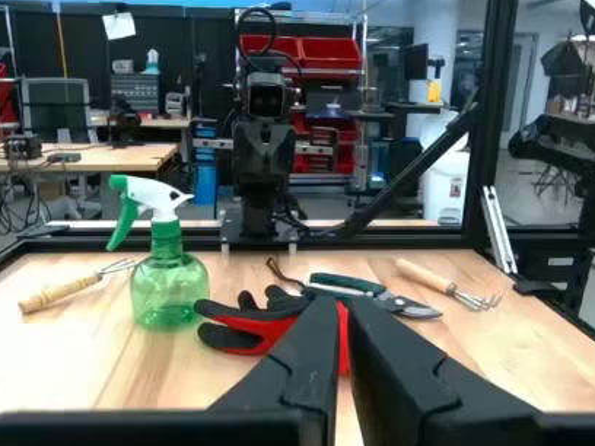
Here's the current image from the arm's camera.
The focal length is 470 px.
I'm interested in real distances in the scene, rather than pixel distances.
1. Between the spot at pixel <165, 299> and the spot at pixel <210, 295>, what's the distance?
about 4.0 inches
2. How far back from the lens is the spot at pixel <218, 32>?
about 184.0 inches
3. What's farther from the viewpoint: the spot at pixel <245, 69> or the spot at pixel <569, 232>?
the spot at pixel <569, 232>
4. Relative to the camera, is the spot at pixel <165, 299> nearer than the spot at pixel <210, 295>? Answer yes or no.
yes
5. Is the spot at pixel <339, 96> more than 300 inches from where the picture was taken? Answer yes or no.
no
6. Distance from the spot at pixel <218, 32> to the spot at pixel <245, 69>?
about 173.5 inches
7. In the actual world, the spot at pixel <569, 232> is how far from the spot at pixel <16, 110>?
about 188.7 inches
